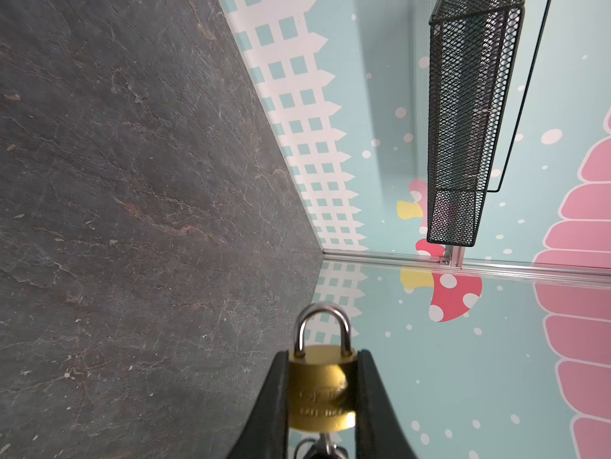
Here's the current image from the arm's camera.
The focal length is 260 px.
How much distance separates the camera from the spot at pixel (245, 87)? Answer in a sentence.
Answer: The range from the camera to the spot at pixel (245, 87) is 0.493 m.
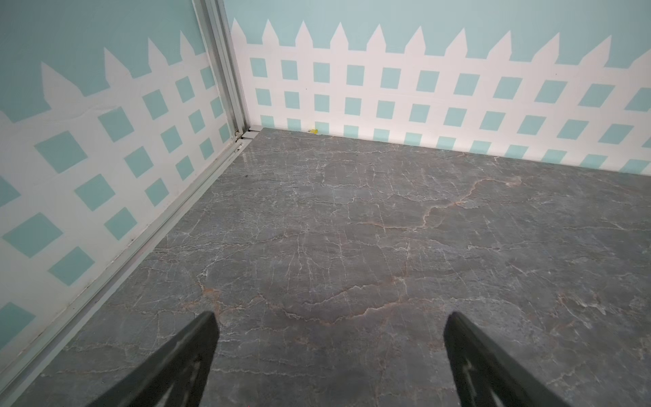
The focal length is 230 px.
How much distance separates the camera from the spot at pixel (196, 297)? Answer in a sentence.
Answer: The range from the camera to the spot at pixel (196, 297) is 0.210 m.
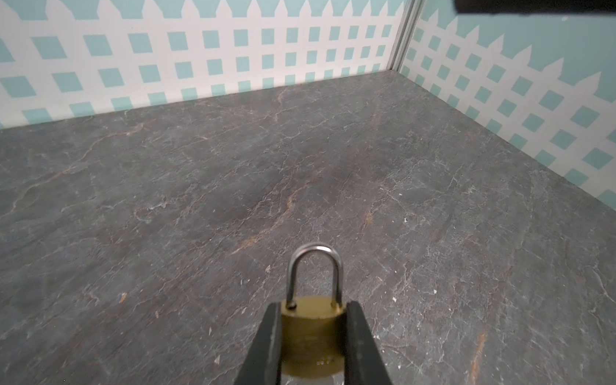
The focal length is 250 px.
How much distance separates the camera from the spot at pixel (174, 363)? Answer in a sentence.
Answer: The range from the camera to the spot at pixel (174, 363) is 0.222 m.
